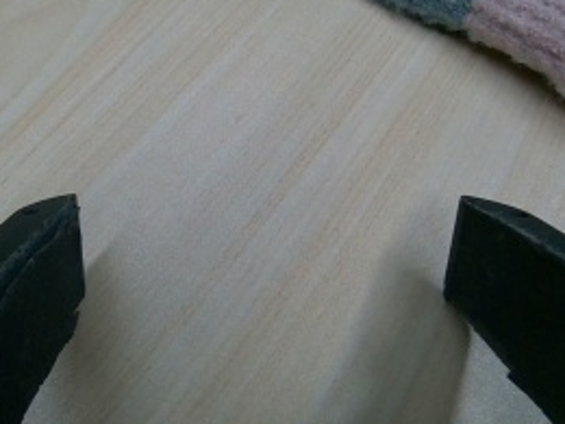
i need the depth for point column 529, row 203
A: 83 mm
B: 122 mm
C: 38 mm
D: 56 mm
B
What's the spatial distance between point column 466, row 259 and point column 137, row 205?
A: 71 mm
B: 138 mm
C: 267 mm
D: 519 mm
A
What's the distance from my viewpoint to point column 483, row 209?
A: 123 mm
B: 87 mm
B
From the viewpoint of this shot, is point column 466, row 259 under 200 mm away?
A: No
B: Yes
B
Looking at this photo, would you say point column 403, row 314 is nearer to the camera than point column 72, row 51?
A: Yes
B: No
A
